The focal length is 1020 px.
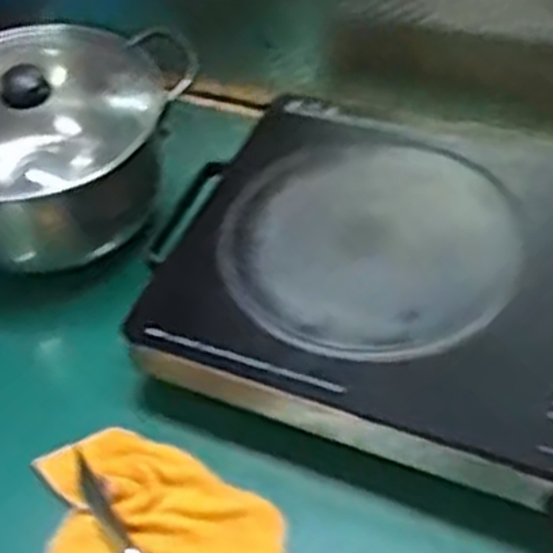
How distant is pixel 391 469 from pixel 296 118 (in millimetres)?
348

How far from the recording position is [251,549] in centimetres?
71.0

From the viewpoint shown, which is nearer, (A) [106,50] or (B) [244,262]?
(B) [244,262]

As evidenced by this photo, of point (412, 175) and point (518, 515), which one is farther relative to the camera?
point (412, 175)

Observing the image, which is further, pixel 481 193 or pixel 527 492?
pixel 481 193

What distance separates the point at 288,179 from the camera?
870 mm

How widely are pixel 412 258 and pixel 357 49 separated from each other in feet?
0.876

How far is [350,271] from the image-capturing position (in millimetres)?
793

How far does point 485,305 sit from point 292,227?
0.570ft

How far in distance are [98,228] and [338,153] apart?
0.221 metres

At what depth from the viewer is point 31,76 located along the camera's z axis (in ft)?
2.700

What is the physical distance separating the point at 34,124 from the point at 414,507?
492 millimetres

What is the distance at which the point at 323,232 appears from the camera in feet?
2.693

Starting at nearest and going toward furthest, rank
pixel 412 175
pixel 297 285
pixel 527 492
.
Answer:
pixel 527 492 < pixel 297 285 < pixel 412 175

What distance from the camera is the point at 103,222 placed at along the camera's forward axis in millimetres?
864

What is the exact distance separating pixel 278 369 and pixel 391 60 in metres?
0.368

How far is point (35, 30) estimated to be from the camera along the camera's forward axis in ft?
2.980

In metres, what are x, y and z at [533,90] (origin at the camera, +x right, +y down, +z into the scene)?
(0.225, -0.164, 0.906)

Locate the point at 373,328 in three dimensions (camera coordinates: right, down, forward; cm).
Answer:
(7.0, 3.8, 74.9)

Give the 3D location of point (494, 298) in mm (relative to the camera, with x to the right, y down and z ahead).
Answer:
(154, 16, 735)

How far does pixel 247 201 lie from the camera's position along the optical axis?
0.847 metres

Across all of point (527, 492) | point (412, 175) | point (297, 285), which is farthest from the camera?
point (412, 175)

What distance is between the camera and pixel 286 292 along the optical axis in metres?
0.774
